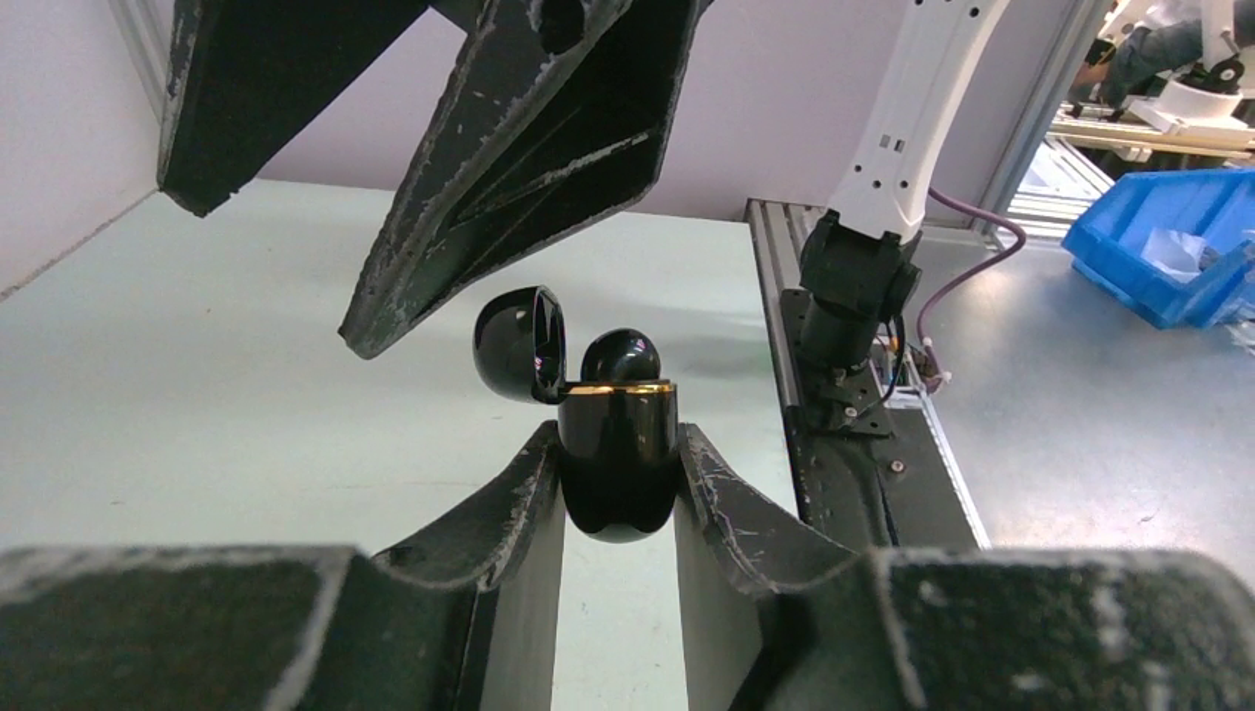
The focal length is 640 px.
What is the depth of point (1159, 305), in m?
0.658
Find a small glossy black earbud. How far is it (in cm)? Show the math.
Position in the image: (623, 357)
Opposite edges: (585, 355), (659, 355)
Apparent size = 659 - 585 = 74 px
Real size ≈ 1.4 cm
Distance from the camera = focal length × real size / apparent size = 640 × 1.4 / 74 = 12.1 cm
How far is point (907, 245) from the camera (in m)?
0.469
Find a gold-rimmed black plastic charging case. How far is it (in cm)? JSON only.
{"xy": [619, 482], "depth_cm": 11.1}
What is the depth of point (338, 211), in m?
0.739
